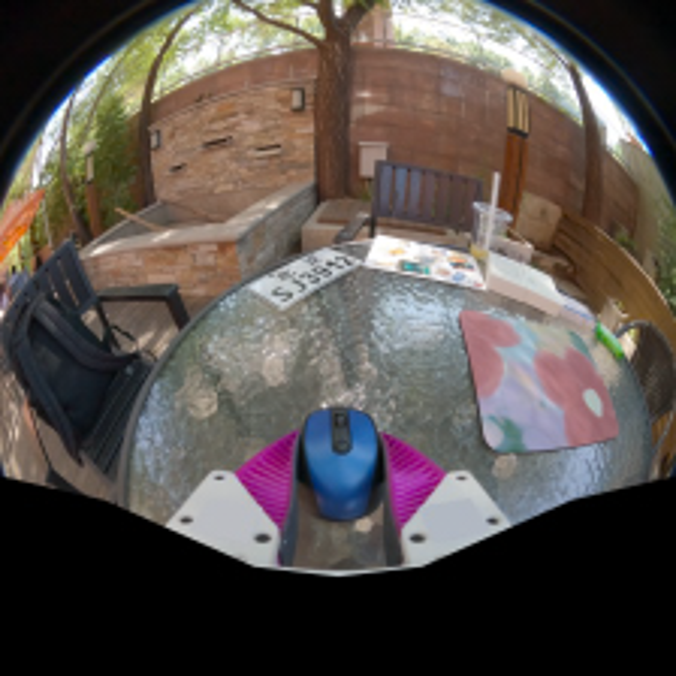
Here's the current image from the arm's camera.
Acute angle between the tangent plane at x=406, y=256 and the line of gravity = 90 deg
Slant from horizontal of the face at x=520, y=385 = 1 deg
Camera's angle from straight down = 47 deg
